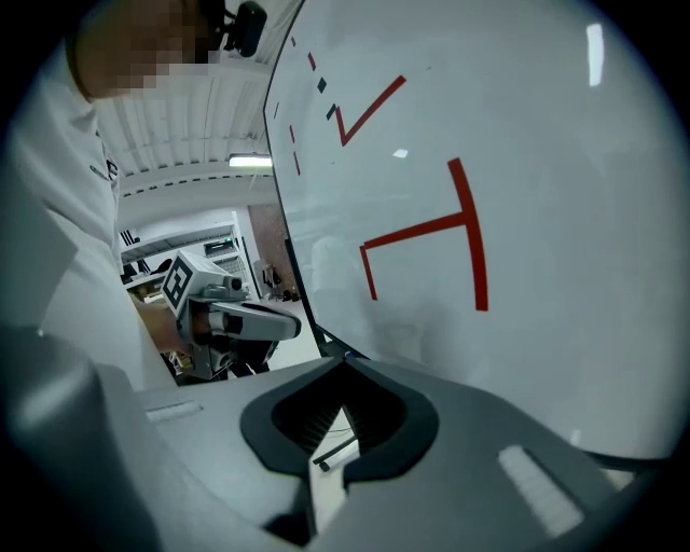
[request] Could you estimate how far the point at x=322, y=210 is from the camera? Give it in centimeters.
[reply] That's 28.6 centimeters.
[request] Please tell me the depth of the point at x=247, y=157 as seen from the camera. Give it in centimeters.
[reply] Maybe 149.7 centimeters.
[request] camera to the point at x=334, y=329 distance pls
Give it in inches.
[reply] It's 16.0 inches away.
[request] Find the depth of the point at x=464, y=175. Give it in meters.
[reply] Maybe 0.093 meters.
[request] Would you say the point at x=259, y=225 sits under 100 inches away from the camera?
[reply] no
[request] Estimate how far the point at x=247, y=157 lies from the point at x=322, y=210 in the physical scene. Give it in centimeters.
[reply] Close to 206.8 centimeters.
